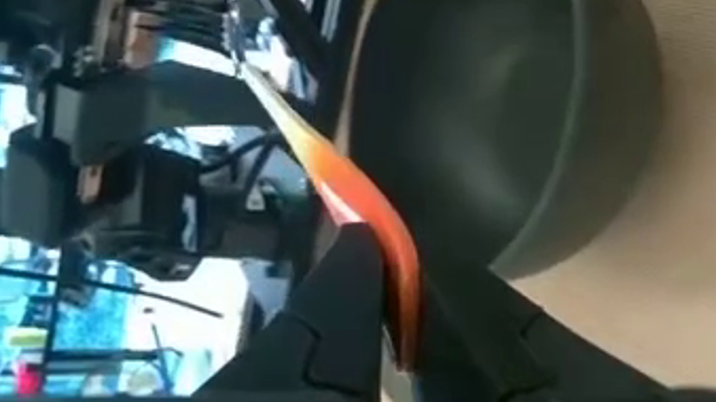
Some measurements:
Let me know the depth of the point at [356, 284]. In mm, please.
Answer: Depth: 84 mm.
Please give distance of the point at [356, 284] from the point at [625, 185]. In mm, please.
Answer: It comes to 172 mm.
Is it the point at [119, 53] or the point at [378, 132] that's farther from the camera?
Answer: That would be the point at [378, 132].
Depth-wise, the point at [477, 185] or the point at [41, 62]: which comes first?
Answer: The point at [41, 62], I think.
From the camera, how far is the point at [625, 185] (mm)?
Answer: Its depth is about 231 mm.
So how far is the point at [477, 185] from the point at [119, 53] (mm)?
Answer: Just about 164 mm.
depth from camera for the point at [41, 98]
In mm, please.
Answer: It's roughly 237 mm from the lens.
Can you measure the point at [41, 62] to the point at [378, 132] (mm)?
Answer: roughly 154 mm
